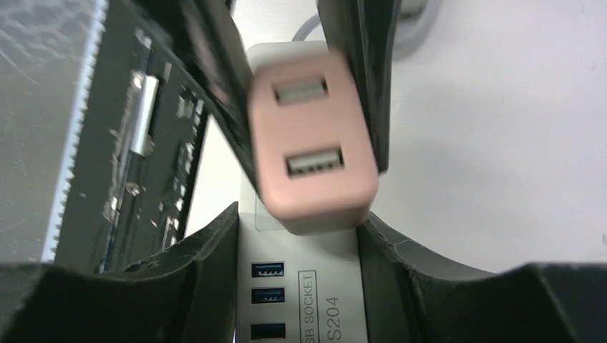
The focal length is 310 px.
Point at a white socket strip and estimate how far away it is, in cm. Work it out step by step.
Pixel: (300, 303)
Edge pixels: (238, 259), (358, 259)
Size in pixels = 358 - 238 = 120 px
Actual size ≈ 4.7 cm
Distance = focal length * actual size / size in pixels = 310 * 4.7 / 120 = 12.1 cm
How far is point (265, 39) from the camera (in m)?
0.26
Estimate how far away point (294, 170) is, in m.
0.07
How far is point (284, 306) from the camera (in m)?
0.12
